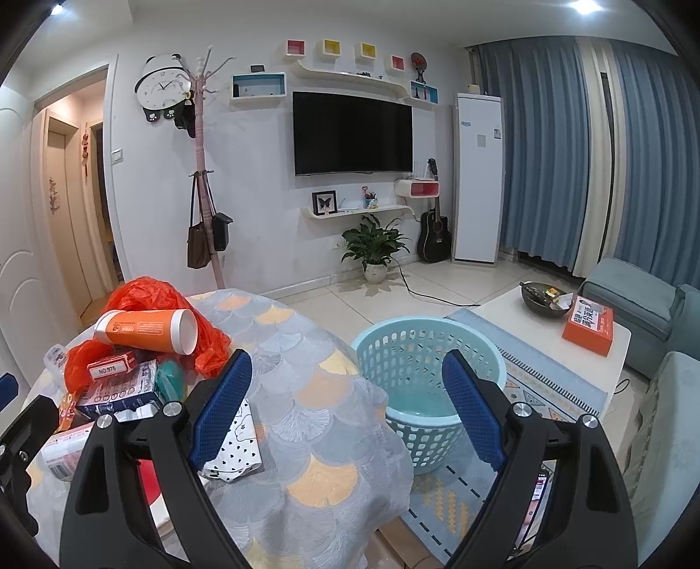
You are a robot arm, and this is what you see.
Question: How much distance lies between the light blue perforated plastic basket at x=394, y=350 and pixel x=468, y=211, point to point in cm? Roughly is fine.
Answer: 221 cm or so.

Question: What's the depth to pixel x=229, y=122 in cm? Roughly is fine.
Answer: I'd say 138 cm.

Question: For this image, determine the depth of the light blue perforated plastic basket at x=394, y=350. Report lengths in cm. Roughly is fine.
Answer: Estimated at 53 cm.

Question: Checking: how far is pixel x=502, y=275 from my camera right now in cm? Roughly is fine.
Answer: It's 223 cm away.

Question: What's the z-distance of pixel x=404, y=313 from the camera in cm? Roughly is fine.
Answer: 176 cm or so.

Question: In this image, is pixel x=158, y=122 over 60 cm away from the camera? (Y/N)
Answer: Y

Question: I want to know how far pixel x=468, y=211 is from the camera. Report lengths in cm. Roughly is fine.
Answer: It's 231 cm away.

